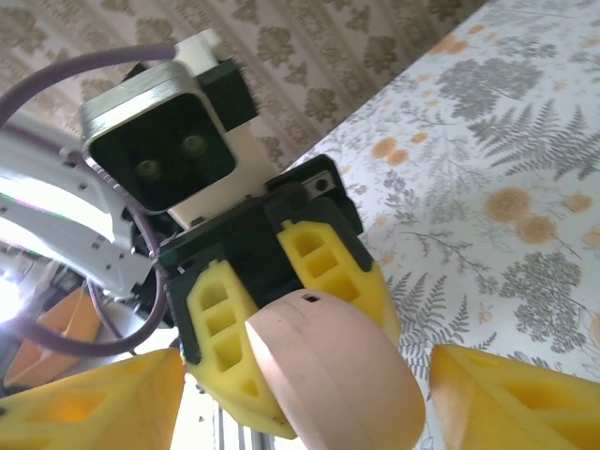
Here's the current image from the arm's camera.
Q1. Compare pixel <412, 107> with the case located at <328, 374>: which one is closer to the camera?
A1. case located at <328, 374>

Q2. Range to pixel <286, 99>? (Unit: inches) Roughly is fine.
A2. 27

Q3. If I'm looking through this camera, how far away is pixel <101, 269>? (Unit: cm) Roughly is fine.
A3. 40

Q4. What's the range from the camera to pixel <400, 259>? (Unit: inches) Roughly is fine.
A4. 16

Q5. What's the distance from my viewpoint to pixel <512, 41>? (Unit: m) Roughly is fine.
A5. 0.49

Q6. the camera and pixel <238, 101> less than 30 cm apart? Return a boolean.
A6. True

